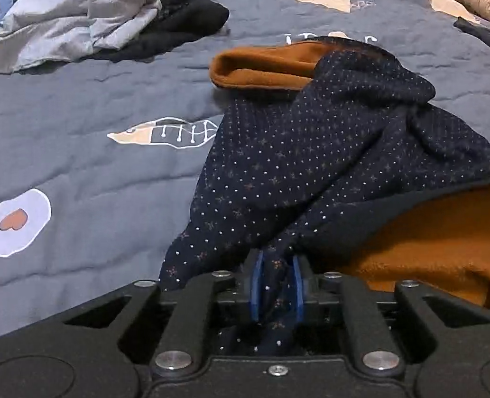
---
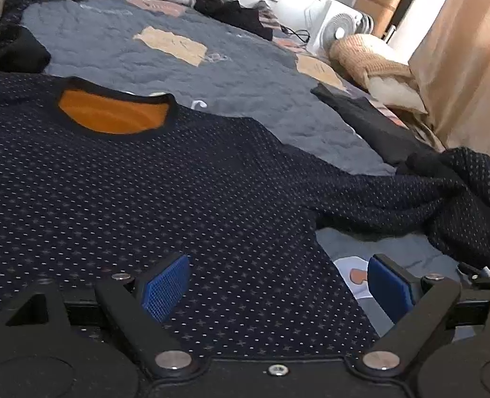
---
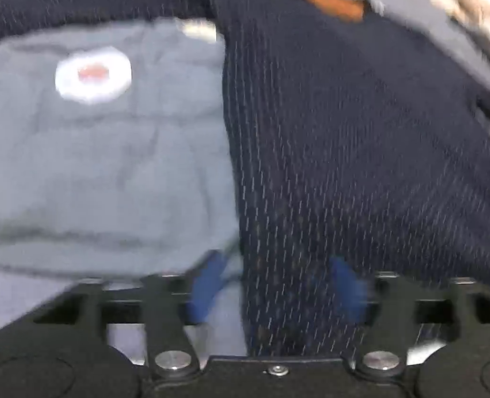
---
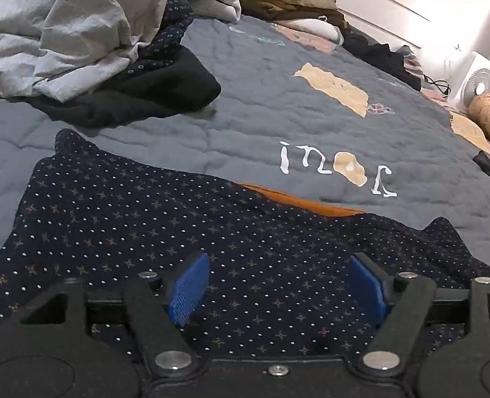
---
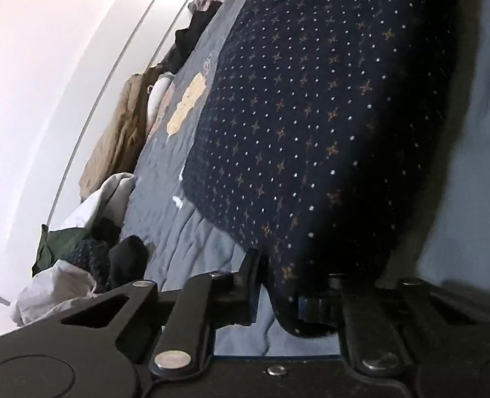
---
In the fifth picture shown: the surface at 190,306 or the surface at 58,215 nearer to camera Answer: The surface at 190,306
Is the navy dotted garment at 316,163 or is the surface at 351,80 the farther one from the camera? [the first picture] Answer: The surface at 351,80
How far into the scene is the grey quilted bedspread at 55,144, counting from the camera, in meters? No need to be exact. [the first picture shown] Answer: 0.31 m
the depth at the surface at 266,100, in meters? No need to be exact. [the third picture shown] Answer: 0.29 m
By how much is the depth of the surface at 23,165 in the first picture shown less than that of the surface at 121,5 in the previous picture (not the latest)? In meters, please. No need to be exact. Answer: 0.05 m
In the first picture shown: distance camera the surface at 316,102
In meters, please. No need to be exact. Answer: 0.28 m
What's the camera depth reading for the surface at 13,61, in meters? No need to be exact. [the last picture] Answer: 1.48 m
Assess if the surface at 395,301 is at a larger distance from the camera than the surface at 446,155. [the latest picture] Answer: No
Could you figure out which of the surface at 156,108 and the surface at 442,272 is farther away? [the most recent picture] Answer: The surface at 156,108
